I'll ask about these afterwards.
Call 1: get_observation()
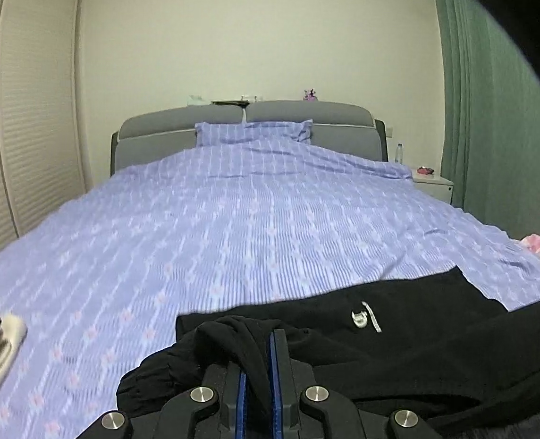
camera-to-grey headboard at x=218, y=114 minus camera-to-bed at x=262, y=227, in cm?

Roughly 105.1 cm farther from the camera.

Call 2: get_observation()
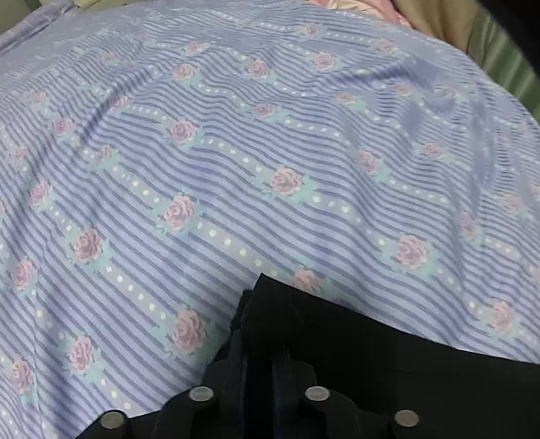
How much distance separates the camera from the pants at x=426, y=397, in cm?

Somewhere near 10.9 cm.

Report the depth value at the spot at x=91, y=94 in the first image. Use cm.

174.4 cm from the camera.

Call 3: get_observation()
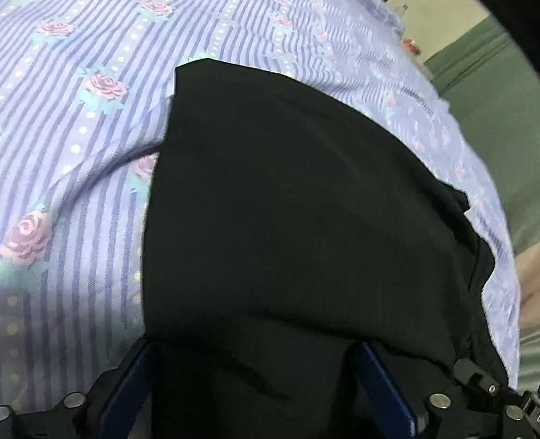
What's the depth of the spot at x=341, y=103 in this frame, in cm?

I'd say 16.7 cm.

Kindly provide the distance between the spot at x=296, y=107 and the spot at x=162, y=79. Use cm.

I get 7.2 cm.

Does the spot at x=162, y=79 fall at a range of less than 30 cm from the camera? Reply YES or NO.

YES

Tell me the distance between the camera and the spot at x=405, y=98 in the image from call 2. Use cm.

Estimated at 21.2 cm.

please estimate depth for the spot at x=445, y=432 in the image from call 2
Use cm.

Looks like 9.9 cm.

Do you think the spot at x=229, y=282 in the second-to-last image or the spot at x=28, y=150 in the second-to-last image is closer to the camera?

It looks like the spot at x=229, y=282 in the second-to-last image is nearer.

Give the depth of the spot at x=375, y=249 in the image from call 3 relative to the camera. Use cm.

Roughly 12.6 cm.

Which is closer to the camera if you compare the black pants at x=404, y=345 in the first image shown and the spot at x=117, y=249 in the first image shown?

The black pants at x=404, y=345 in the first image shown is the nearer one.

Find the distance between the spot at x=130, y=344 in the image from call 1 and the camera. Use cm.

Approximately 32.8 cm.

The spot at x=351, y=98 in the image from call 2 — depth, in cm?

It's 20.7 cm away.

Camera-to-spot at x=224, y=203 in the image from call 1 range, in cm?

It's roughly 82.1 cm from the lens.

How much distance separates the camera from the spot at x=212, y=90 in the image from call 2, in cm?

I'd estimate 20.6 cm.

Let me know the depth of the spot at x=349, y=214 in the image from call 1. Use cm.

The camera is 73.6 cm from the spot at x=349, y=214 in the image from call 1.

